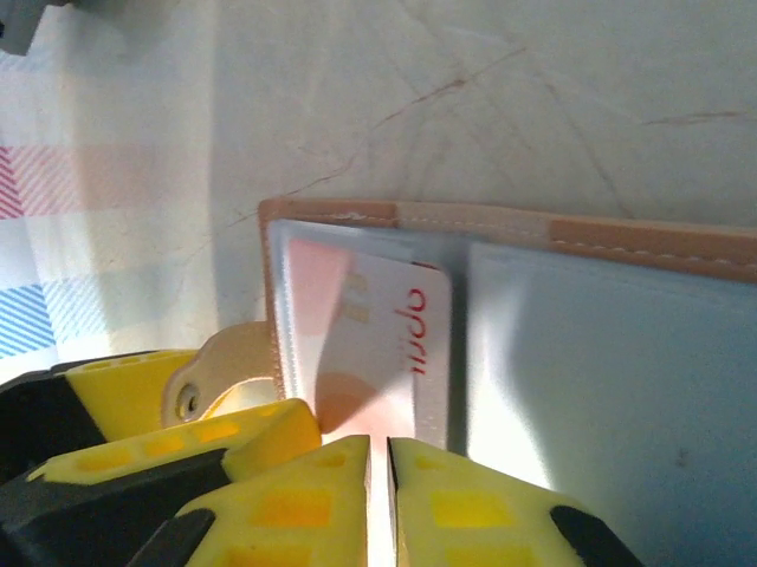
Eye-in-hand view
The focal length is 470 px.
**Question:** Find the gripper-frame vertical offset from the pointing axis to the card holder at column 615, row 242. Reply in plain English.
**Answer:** Around 4.6 cm up, I think.

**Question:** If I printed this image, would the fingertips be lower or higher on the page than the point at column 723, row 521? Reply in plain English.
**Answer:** In the image, the fingertips appear higher than the point at column 723, row 521.

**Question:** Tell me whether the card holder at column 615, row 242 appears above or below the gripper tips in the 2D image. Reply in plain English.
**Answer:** The card holder at column 615, row 242 appears above the gripper tips in the 2D image.

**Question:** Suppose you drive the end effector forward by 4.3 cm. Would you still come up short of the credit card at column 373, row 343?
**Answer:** no

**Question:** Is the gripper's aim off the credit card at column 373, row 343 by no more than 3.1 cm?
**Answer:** yes

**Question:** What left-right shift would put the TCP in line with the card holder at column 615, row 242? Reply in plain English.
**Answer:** 3.8 cm to the right or so.

